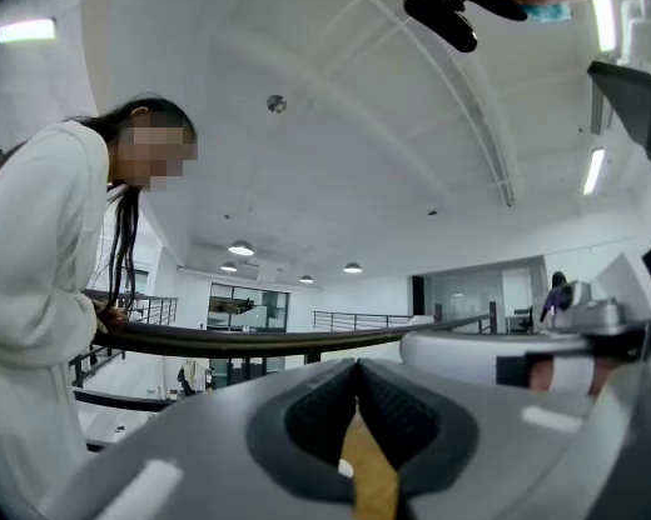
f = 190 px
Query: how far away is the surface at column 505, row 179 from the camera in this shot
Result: ~2.34 meters
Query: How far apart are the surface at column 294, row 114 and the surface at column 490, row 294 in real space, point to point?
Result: ~6.50 meters
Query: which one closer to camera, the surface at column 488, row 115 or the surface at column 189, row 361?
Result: the surface at column 488, row 115
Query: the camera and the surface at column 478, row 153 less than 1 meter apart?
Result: no
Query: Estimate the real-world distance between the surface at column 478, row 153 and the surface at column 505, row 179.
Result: ~0.78 meters
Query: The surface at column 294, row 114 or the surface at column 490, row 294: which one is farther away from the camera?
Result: the surface at column 490, row 294
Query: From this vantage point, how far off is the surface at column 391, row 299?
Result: ~5.23 meters
